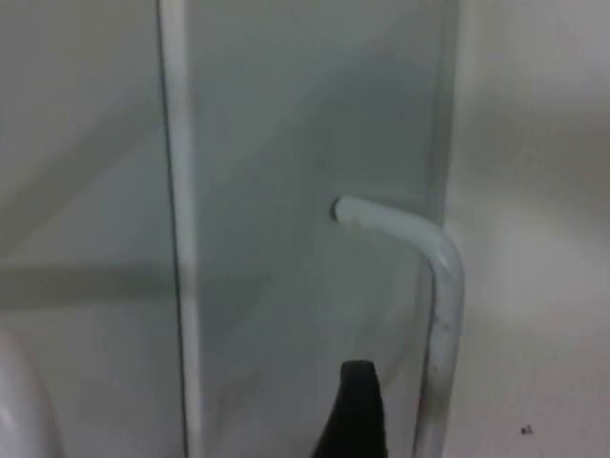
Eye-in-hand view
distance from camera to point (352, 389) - 102 mm.
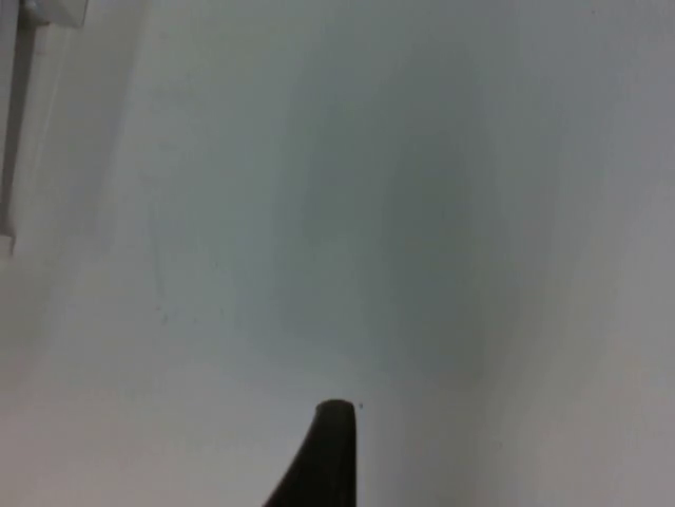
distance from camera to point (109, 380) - 334 mm.
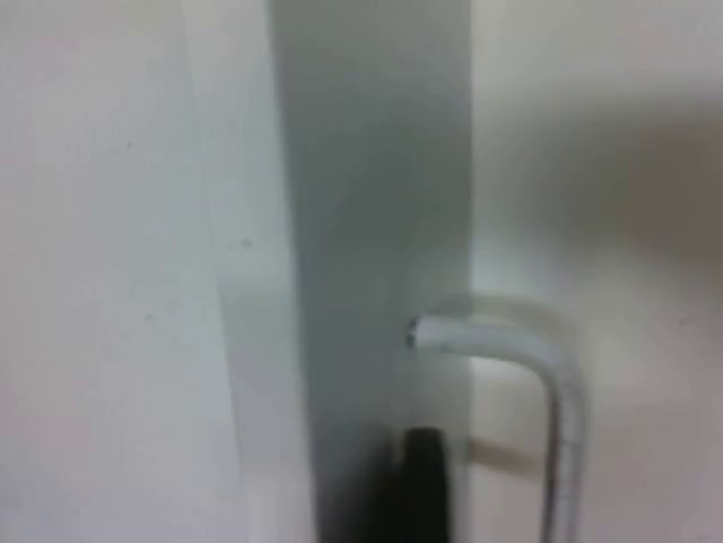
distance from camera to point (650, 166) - 123 mm.
